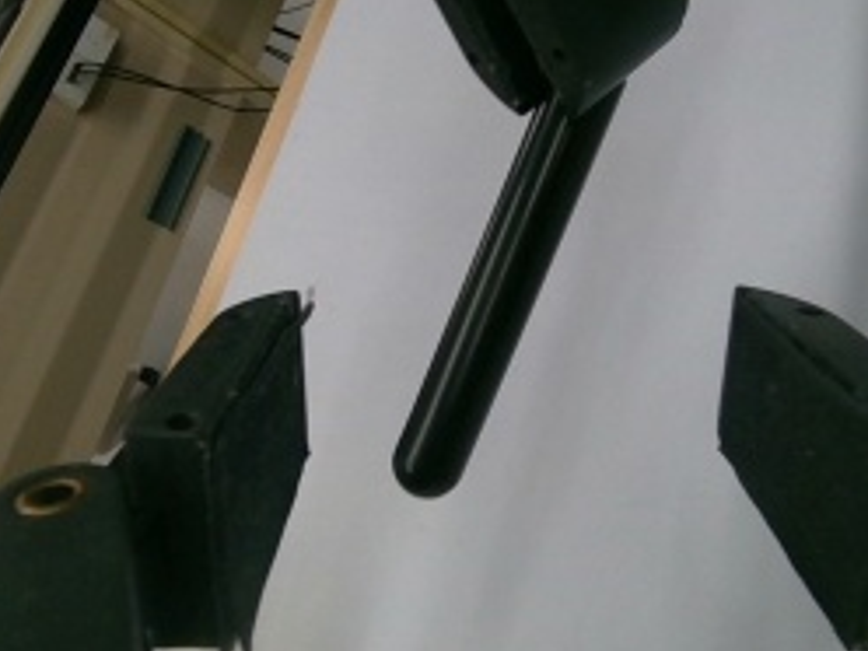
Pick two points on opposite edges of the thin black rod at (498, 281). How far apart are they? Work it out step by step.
Physical span ≈ 1.1 cm
Endpoints: (469, 269), (534, 296)
Span in pixels = √((534 − 469)² + (296 − 269)²) = 70 px
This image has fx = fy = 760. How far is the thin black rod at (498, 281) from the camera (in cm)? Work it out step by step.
Depth = focal length × physical span / span in pixels = 760 × 1.1 / 70 = 11.9 cm
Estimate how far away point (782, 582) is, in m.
0.15
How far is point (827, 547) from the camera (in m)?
0.08
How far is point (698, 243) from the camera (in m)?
0.20
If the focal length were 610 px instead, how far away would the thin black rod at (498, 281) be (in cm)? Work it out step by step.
Depth = focal length × physical span / span in pixels = 610 × 1.1 / 70 = 9.6 cm
